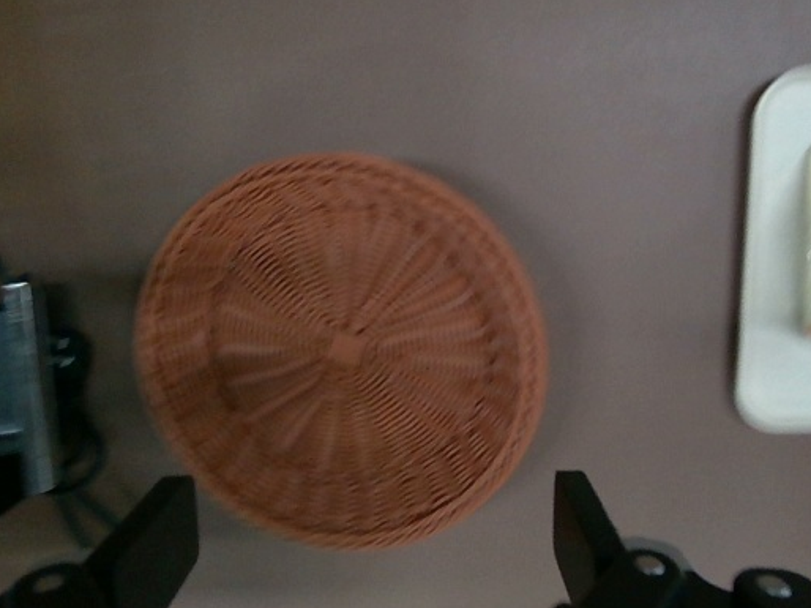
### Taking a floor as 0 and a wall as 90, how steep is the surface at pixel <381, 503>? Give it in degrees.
53°

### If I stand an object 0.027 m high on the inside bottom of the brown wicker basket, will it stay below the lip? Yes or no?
yes

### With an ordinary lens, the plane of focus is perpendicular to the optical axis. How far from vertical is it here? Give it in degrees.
74°

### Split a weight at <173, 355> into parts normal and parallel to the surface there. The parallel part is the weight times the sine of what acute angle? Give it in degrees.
63°

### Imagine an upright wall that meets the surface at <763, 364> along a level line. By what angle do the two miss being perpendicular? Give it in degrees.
1°

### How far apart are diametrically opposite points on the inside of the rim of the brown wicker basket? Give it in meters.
0.276 m

